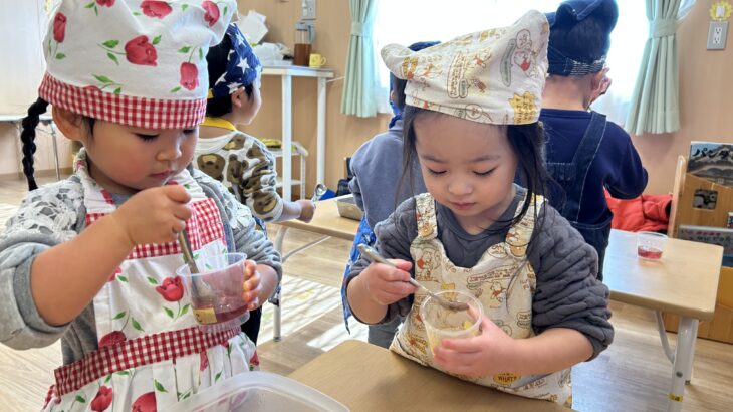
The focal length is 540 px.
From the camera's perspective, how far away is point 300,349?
2604mm

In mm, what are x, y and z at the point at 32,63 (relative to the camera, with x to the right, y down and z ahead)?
(-3889, -1655, 6293)

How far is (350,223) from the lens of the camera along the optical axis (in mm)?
2084

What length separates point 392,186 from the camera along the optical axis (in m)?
1.68

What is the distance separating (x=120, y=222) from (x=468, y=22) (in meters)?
3.92

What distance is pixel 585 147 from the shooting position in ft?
4.90

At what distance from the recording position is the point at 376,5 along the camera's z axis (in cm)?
455

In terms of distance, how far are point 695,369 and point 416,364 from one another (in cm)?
212

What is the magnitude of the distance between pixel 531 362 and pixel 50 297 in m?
0.64

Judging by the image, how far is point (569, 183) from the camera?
4.98ft

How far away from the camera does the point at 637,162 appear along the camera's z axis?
5.22 feet

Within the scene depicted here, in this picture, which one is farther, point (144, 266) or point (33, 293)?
point (144, 266)

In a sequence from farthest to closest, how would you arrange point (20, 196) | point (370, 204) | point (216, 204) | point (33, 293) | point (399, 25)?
point (20, 196), point (399, 25), point (370, 204), point (216, 204), point (33, 293)

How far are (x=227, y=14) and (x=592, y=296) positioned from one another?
0.72 m

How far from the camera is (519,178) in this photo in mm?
992

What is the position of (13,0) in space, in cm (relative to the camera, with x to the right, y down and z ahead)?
(-397, -231, 607)

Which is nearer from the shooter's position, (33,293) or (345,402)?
(33,293)

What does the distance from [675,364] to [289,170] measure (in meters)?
3.59

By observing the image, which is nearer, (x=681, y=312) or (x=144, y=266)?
(x=144, y=266)

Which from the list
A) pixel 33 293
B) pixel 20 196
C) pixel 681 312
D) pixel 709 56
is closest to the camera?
pixel 33 293

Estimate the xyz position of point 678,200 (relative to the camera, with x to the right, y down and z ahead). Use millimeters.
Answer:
(1612, -29, 2793)

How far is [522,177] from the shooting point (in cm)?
93

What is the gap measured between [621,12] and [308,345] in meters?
2.88
